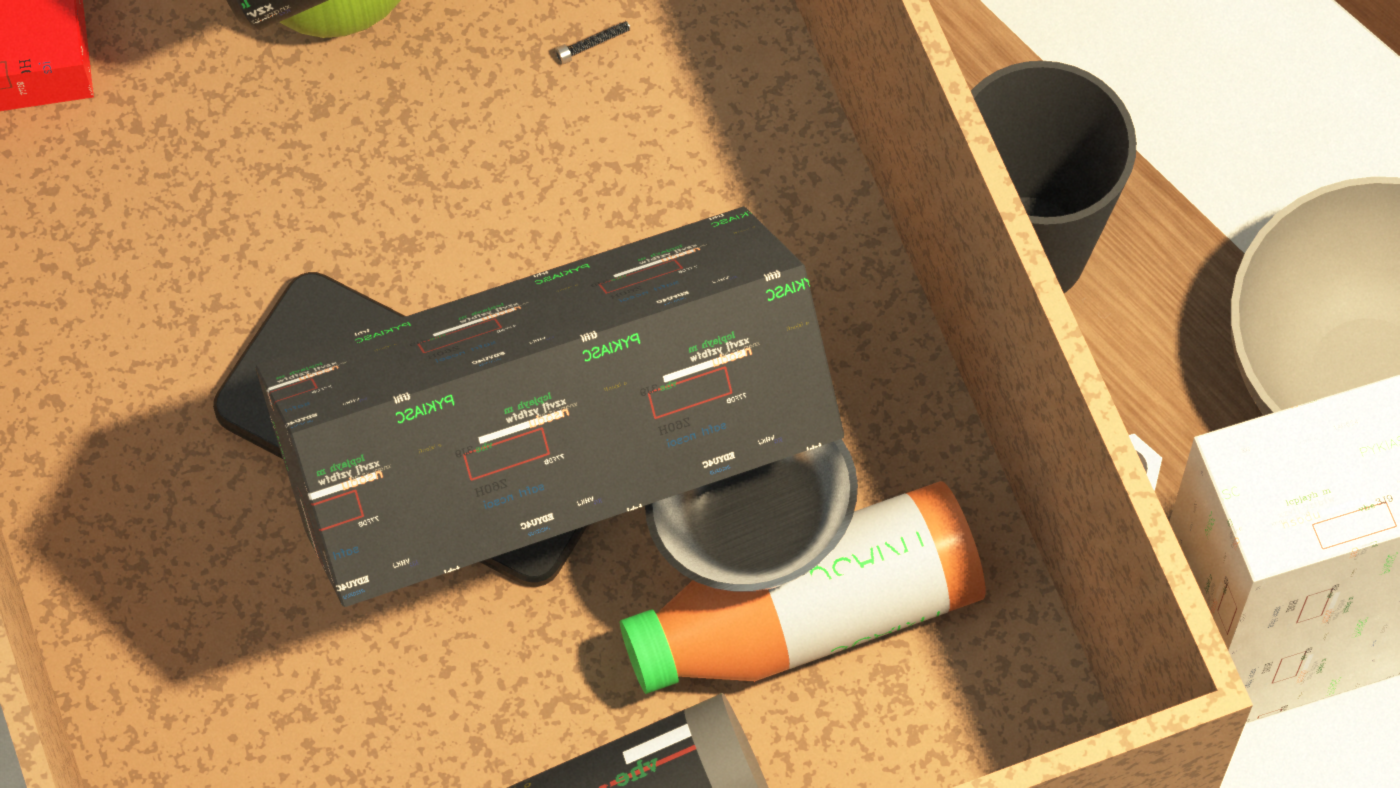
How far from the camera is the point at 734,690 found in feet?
4.73

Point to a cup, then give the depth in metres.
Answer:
[1060,153], 1.494 metres

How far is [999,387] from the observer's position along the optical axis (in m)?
1.44

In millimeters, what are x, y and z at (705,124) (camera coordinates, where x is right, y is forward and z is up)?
(2, 1544, 112)

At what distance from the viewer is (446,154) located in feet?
5.05

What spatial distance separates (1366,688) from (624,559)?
0.29 m

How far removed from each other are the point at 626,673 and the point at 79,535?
22.5cm

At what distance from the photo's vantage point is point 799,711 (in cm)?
143.9

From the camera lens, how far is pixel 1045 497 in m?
1.42

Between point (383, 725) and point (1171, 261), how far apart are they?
37.4 cm

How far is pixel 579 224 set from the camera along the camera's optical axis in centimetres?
152.5

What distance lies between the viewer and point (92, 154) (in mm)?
1540

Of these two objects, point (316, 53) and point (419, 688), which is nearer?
point (419, 688)

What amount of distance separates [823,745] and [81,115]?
1.354ft

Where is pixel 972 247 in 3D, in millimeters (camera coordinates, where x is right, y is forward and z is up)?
(103, 1400, 55)

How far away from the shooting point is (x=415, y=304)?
4.957 feet

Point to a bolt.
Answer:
[590, 42]

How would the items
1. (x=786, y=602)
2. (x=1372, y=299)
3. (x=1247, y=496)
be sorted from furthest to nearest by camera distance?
(x=1372, y=299) > (x=786, y=602) > (x=1247, y=496)

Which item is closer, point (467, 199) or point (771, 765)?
point (771, 765)
